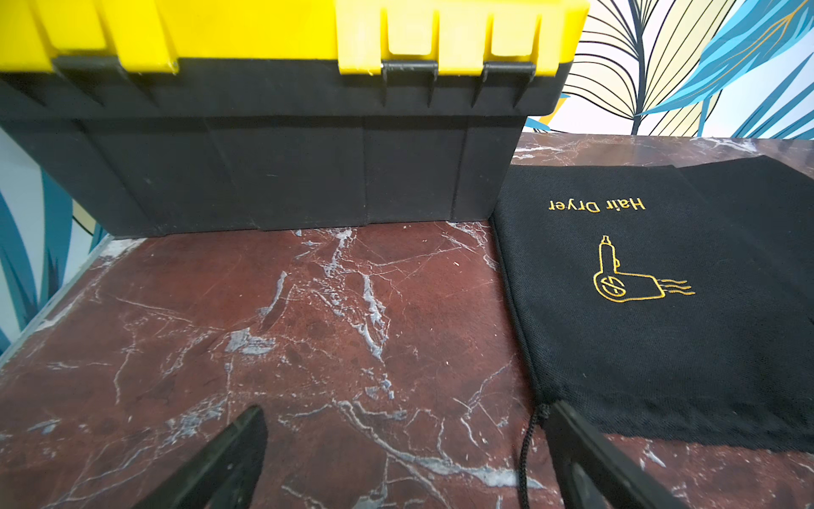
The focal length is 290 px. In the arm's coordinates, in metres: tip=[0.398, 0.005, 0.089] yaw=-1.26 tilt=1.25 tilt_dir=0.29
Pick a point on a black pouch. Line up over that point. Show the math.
Black pouch: at (659, 264)
Going straight down, the gripper lands at: (396, 465)
Gap right in the picture ≈ 0.219 m
Gap up in the picture ≈ 0.132 m
Picture right, in the arm's axes = (cos(yaw), sin(yaw)) = (cos(-1.26), sin(-1.26)) = (0.306, -0.952)
Picture up, in the arm's axes = (-sin(yaw), cos(yaw)) = (0.952, 0.306)
Move = gap right × picture right + gap up × picture up = 0.219 × (0.306, -0.952) + 0.132 × (0.952, 0.306) = (0.193, -0.168) m
Target = tip + move = (0.398, 0.005) + (0.193, -0.168) = (0.591, -0.163) m
Distance to move = √(0.193² + (-0.168)²) = 0.256 m
Lined up before moving (within 0.02 m)? 0.256 ≥ 0.02, so no
